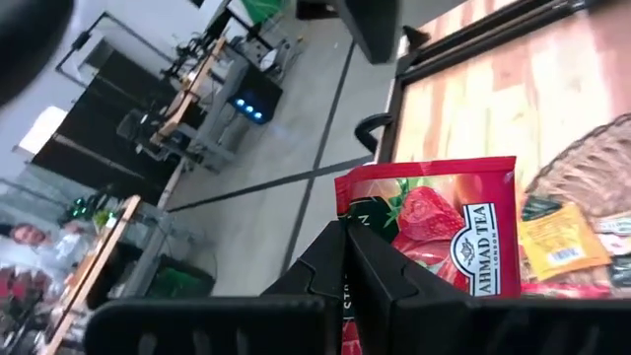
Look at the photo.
point column 396, row 138/the red strawberry tea sachet at column 433, row 232 closer to camera ... the red strawberry tea sachet at column 433, row 232
the red strawberry tea sachet at column 433, row 232 / point column 396, row 138 distance ... 1.8 ft
real distance point column 163, row 35 to point column 39, row 239 ... 8.4 ft
sensor-to-point column 39, row 239 distance ... 9.7 ft
point column 598, row 223 vs point column 29, row 138 nearer ... point column 598, row 223
point column 163, row 35 depth value ... 12.4 ft
est. distance point column 62, row 52 to point column 29, row 138 ... 3.2 ft
point-to-point distance point column 598, row 223–point column 141, row 110 ... 13.8 ft
